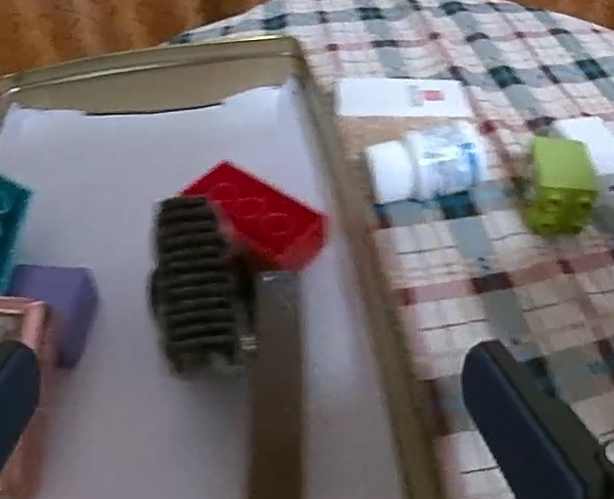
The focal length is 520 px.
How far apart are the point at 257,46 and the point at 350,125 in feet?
0.258

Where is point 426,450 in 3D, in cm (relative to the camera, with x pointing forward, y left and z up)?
(12.9, -3.3, -5.5)

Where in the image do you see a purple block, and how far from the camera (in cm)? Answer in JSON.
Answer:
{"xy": [59, 306], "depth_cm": 18.6}

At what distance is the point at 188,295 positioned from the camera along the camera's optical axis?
16.6 cm

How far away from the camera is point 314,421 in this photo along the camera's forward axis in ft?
0.577

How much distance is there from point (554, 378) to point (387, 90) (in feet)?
0.604

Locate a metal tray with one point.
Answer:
(363, 264)

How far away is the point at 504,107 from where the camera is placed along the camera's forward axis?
311 mm

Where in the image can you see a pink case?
(33,418)

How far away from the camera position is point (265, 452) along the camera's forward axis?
0.146 metres

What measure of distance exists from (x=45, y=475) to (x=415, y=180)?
0.204 metres

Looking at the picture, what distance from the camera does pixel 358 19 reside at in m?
0.384

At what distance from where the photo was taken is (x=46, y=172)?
0.263 meters

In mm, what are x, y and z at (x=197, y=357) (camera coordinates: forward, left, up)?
(154, 33, -34)

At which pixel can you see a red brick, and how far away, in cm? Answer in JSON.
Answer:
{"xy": [265, 218], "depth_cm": 21.6}

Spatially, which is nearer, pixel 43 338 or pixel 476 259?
pixel 43 338

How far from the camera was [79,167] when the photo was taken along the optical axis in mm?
268

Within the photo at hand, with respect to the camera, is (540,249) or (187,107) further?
(187,107)

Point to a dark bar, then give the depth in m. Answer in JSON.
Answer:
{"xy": [277, 398], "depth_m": 0.158}

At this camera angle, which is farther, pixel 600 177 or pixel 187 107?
pixel 187 107

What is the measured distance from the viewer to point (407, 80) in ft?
0.958

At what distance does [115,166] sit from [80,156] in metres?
0.024
